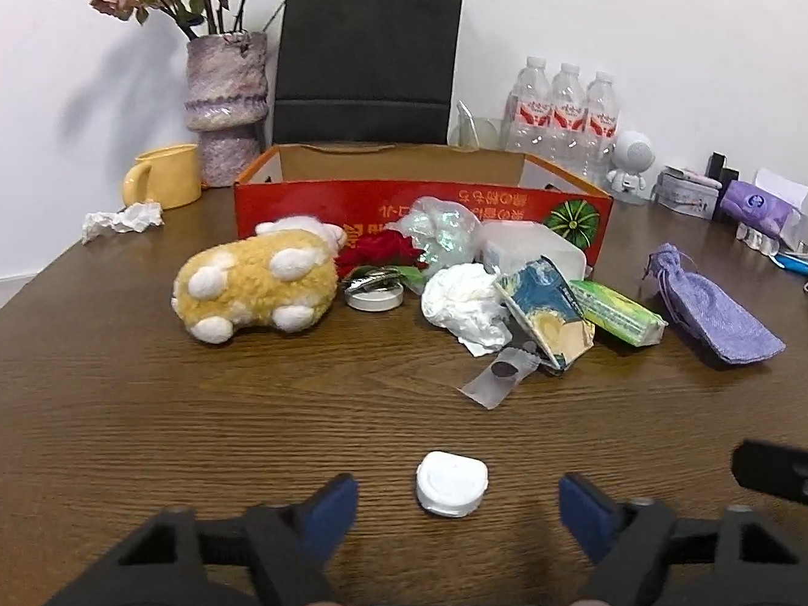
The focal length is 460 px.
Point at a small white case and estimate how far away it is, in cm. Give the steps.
Position in the image: (450, 483)
Endpoints: (416, 478), (484, 494)
Apparent size = √((484 - 416)² + (494 - 478)²) = 70 px
Physical size ≈ 2.7 cm
Distance from the camera = focal length · physical size / apparent size = 460 · 2.7 / 70 = 17.7 cm
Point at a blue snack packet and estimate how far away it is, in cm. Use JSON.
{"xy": [547, 312], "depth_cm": 26.0}
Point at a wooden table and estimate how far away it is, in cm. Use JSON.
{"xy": [157, 424], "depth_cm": 19.2}
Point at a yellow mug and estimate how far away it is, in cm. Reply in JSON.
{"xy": [163, 178], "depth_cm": 45.8}
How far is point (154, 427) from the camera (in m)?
0.191
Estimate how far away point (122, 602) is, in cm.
5.0
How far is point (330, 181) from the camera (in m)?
0.317
